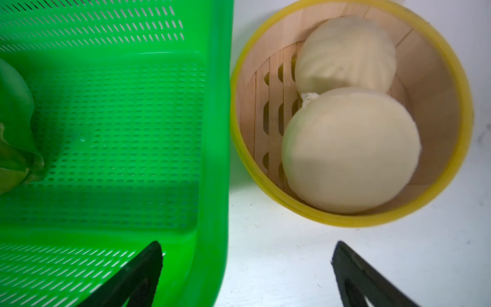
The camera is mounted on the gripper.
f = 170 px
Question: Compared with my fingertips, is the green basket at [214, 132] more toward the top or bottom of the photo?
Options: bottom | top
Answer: top

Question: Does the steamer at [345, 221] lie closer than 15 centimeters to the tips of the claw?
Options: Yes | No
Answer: Yes

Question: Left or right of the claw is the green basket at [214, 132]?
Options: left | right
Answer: left

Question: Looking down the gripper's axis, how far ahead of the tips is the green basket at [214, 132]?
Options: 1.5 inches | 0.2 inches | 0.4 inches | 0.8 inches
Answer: 0.8 inches

